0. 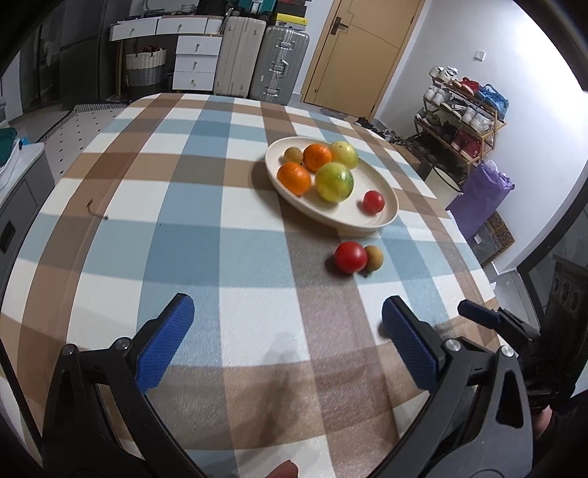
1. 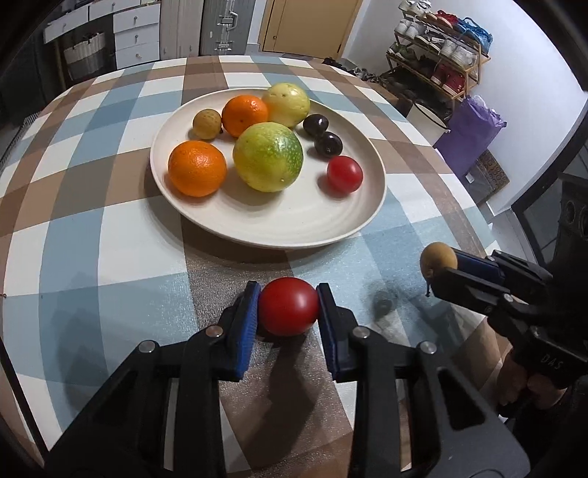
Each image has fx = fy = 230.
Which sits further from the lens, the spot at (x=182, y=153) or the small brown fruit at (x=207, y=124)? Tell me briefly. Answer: Probably the small brown fruit at (x=207, y=124).
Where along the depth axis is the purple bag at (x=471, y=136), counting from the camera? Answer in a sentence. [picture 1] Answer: The depth is 34.1 inches.
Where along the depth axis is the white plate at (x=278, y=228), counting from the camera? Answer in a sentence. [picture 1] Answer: I'd estimate 6.1 inches.
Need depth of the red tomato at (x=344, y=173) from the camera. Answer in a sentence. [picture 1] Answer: It's about 6.6 inches away.
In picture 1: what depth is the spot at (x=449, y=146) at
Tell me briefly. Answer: 39.9 inches from the camera.
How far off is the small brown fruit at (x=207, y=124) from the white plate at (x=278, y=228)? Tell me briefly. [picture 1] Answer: Just about 4.3 inches.
